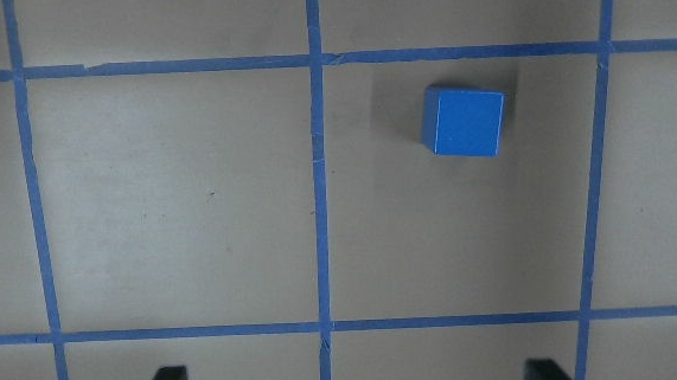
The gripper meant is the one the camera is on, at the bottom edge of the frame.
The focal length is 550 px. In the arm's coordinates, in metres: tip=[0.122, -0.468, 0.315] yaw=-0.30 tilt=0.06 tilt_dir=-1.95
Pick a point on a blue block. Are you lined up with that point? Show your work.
Blue block: at (460, 117)
Where the gripper would land: (328, 187)
Gap right in the image ~ 0.099 m
Gap up in the image ~ 0.062 m
Image right, in the arm's axes = (cos(yaw), sin(yaw)) = (cos(-0.30), sin(-0.30)) = (0.955, -0.296)
Image up, in the arm's axes = (-sin(yaw), cos(yaw)) = (0.296, 0.955)
Move = gap right * image right + gap up * image up = 0.099 * (0.955, -0.296) + 0.062 * (0.296, 0.955) = (0.113, 0.030) m
Goal = tip + move = (0.122, -0.468) + (0.113, 0.030) = (0.235, -0.438) m
Length of the move = sqrt(0.113**2 + 0.030**2) = 0.117 m
Lined up (within 0.02 m)? 0.117 >= 0.02, so no
